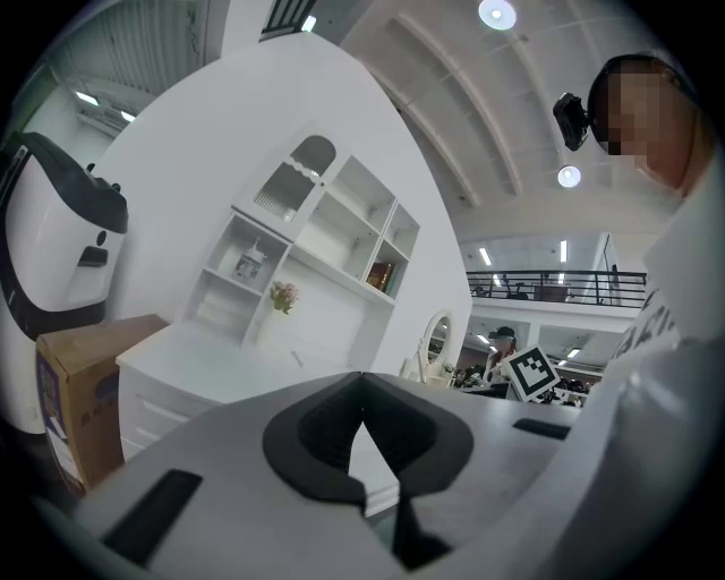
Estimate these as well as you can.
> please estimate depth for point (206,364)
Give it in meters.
about 0.380 m
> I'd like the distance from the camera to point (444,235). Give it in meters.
about 1.883 m
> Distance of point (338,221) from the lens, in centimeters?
about 99.8 cm
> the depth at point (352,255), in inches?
about 43.8 in
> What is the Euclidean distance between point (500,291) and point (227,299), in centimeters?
about 547.1 cm
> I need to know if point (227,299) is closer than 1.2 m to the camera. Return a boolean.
true
